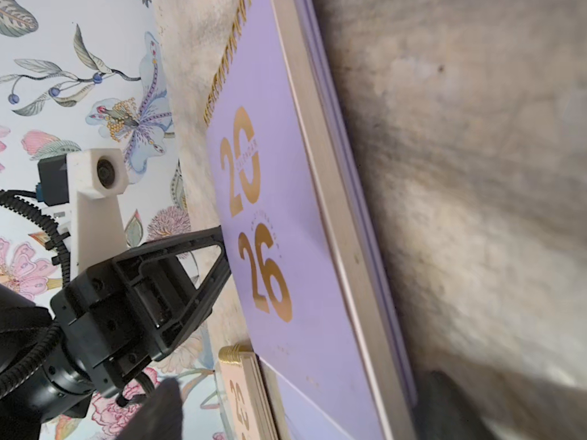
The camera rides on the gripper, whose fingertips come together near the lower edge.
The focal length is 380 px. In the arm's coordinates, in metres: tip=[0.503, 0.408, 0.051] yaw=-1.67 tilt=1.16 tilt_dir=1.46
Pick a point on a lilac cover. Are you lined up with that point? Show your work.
Lilac cover: at (311, 348)
Where the gripper would land if it went straight down: (351, 382)
Gap right in the picture ≈ -0.024 m
Gap up in the picture ≈ -0.012 m (as if seen from straight overhead; perspective puts the point's pixel above the landing spot)
Picture right, in the arm's axes = (cos(yaw), sin(yaw)) = (cos(-1.67), sin(-1.67)) = (-0.099, -0.995)
Picture up, in the arm's axes = (-sin(yaw), cos(yaw)) = (0.995, -0.099)
Move = gap right * picture right + gap up * picture up = -0.024 * (-0.099, -0.995) + (-0.012) * (0.995, -0.099) = (-0.010, 0.025) m
Goal = tip + move = (0.503, 0.408) + (-0.010, 0.025) = (0.493, 0.433) m
Length of the move = sqrt((-0.010)^2 + 0.025^2) = 0.027 m
Lined up (within 0.02 m)? 0.027 >= 0.02, so no
